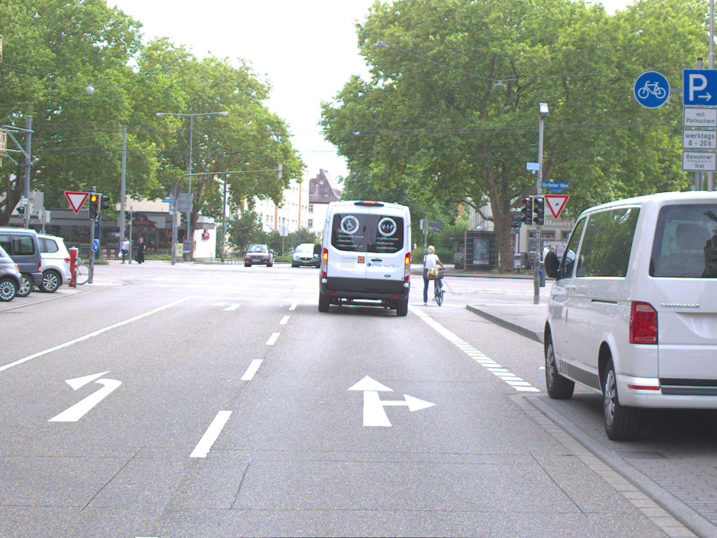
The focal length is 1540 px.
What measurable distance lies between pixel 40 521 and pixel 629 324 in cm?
530

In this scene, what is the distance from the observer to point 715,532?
27.5 feet

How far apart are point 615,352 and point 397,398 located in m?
3.44

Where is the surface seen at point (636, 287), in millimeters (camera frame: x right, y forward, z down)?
(2122, 11748, 137)

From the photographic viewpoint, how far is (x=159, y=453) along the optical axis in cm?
1118

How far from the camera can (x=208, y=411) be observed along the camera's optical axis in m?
13.9

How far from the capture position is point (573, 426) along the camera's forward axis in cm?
1344

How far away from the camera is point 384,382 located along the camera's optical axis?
681 inches

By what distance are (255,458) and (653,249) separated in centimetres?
333

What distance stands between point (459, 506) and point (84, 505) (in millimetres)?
2226

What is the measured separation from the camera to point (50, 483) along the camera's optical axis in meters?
9.76

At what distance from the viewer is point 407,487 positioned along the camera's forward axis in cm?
990

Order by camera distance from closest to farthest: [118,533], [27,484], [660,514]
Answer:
[118,533] < [660,514] < [27,484]

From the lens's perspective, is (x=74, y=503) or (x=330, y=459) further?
(x=330, y=459)

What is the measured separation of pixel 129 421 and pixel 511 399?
14.0 feet

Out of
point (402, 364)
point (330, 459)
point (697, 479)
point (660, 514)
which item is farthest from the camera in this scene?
point (402, 364)

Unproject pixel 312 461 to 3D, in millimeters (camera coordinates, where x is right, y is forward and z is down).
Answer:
(-326, 10940, 1363)

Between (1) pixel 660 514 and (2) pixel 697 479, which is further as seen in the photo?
(2) pixel 697 479

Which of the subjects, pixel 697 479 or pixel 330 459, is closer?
pixel 697 479

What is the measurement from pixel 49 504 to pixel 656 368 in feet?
15.3

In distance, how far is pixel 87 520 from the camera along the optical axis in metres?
8.57

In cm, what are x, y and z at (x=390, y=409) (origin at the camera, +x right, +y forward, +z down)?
(29, 1439, 130)

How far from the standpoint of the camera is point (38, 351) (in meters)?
21.4
